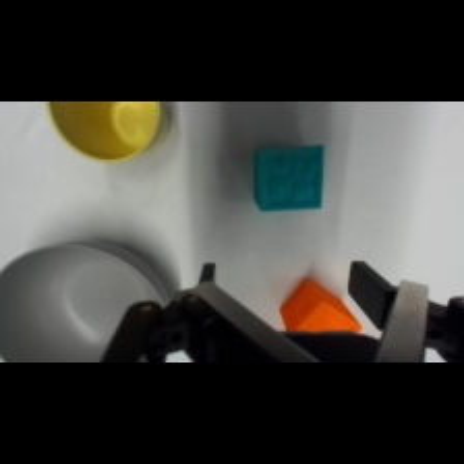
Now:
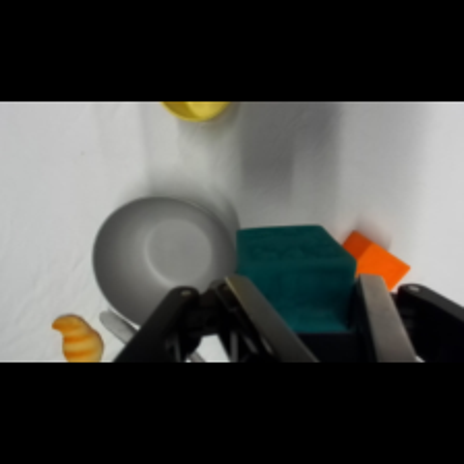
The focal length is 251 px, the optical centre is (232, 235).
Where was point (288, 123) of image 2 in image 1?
[235, 159]
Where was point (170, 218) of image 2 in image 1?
[96, 261]
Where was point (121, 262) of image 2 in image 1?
[31, 314]
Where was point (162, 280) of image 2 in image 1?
[87, 330]
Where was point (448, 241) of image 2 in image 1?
hidden
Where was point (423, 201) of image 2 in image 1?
[378, 250]
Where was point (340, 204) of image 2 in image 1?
[292, 250]
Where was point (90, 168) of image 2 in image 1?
out of view
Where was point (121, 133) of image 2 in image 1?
[31, 159]
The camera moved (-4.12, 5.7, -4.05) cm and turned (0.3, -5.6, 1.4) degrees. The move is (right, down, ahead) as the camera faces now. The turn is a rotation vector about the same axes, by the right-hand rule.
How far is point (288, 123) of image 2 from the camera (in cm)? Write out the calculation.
In image 1: (235, 159)
Lens distortion: small
With the camera's turn undone = (235, 159) rotated by (-0.3, 5.6, -1.4) degrees = (258, 160)
Shift in y = 160 − 123 = 37 px
Pixels from centre = 160 − 235 = -75 px
Depth = (focal length × move down − pixels from centre × move ahead) ÷ shift = (251 × 5.7 − (-75) × (-4.05)) ÷ 37 = (1430.7 − 303.75) ÷ 37 = 1126.95 ÷ 37 = 30.5 cm
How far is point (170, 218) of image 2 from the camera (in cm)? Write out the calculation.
In image 1: (96, 261)
Lens distortion: small
With the camera's turn undone = (96, 261) rotated by (-0.3, 5.6, -1.4) degrees = (127, 264)
Shift in y = 264 − 218 = 46 px
Pixels from centre = 264 − 235 = 29 px
Depth = (focal length × move down − pixels from centre × move ahead) ÷ shift = (251 × 5.7 − 29 × (-4.05)) ÷ 46 = (1430.7 − (-117.45)) ÷ 46 = 1548.15 ÷ 46 = 33.7 cm
